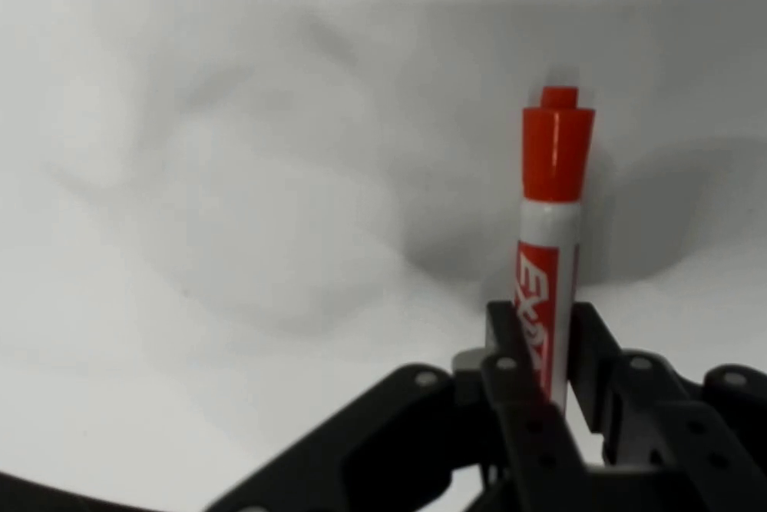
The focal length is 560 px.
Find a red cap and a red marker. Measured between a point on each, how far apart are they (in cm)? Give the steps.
Red cap: pixel (557, 154), depth ≈ 14.5 cm
Red marker: pixel (550, 224), depth ≈ 15.1 cm
Offset across the image ≈ 1.7 cm
Depth offset = 15.1 − 14.5 = 0.6 cm
Distance = √(offset across the image² + depth offset²) = √(1.7² + 0.6²) = 1.8 cm
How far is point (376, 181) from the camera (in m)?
0.171
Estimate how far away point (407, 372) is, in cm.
12.2
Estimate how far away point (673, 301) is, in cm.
18.4
